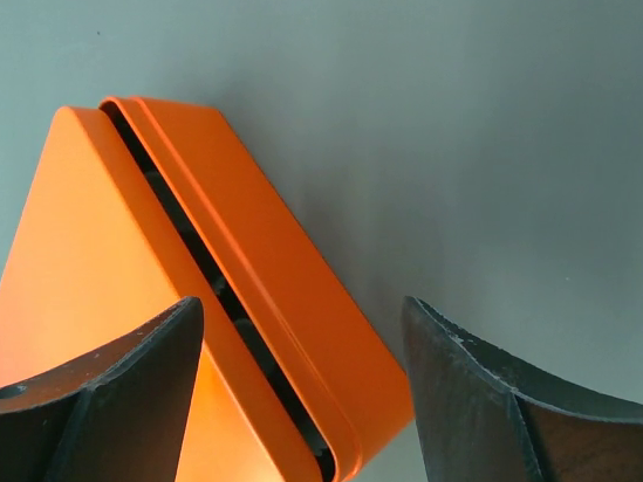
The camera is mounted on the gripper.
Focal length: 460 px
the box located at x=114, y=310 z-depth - 193 mm
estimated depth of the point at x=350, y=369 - 179 mm
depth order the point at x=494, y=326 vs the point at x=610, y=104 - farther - the point at x=494, y=326
